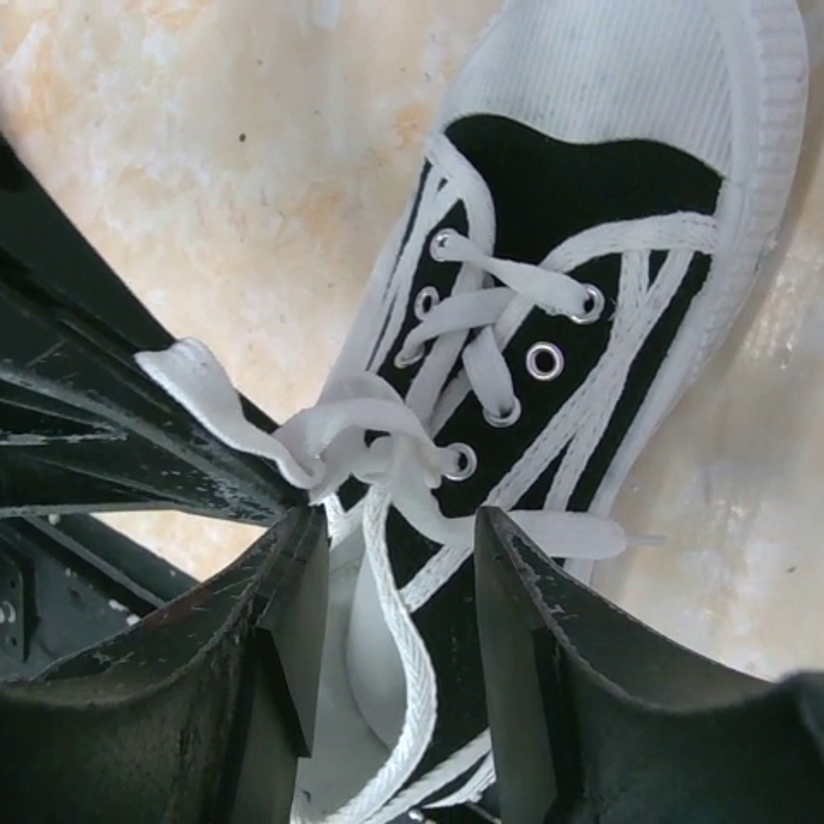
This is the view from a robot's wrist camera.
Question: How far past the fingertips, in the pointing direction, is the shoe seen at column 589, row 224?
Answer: The shoe seen at column 589, row 224: 5.7 cm.

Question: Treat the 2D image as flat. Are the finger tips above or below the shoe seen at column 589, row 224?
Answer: In the 2D image, the finger tips are below the shoe seen at column 589, row 224.

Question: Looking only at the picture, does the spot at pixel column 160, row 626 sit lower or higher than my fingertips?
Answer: In the picture, the spot at pixel column 160, row 626 appears lower than the fingertips.

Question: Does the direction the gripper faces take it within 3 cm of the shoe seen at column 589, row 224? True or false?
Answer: False

